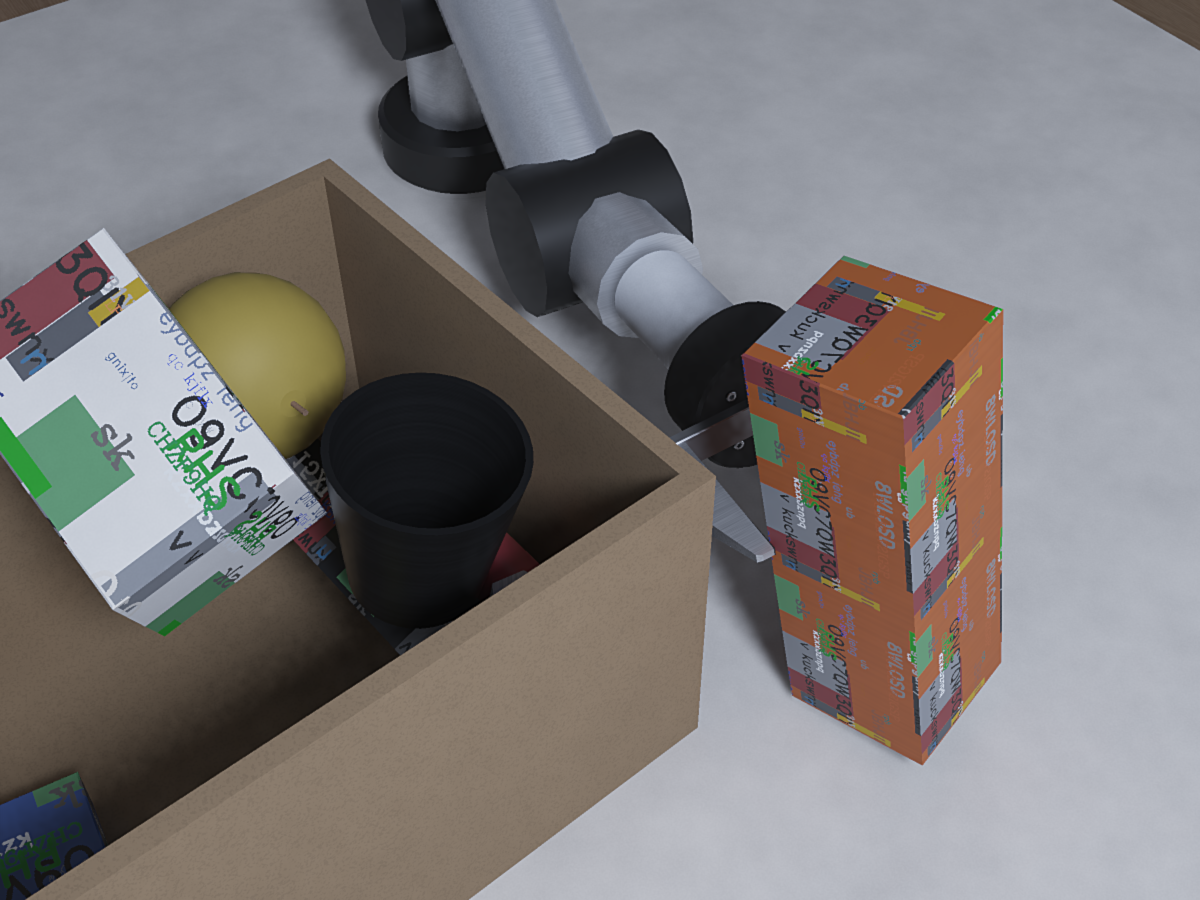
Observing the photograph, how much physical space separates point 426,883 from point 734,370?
25.1 cm

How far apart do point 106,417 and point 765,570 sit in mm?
340

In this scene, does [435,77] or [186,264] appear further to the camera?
[435,77]

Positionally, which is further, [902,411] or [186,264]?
[186,264]

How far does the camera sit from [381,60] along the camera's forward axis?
1075mm

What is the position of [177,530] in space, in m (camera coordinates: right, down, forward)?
(-0.148, 0.028, 0.544)

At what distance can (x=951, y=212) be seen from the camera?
956mm

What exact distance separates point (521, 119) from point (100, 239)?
0.290 meters

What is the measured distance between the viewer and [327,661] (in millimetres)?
726

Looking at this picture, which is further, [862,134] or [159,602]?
[862,134]

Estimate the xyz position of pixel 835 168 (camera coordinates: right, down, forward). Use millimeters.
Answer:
(150, -179, 988)

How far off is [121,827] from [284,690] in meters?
0.093

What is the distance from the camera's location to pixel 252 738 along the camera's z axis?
69.8 centimetres

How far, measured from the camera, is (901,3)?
3.678ft

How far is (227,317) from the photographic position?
0.632m

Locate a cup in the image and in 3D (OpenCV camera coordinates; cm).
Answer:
(423, 480), at (-7.2, 1.3, 63.7)

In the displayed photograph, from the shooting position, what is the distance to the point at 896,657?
0.630 m

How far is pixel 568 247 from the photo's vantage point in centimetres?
78.3
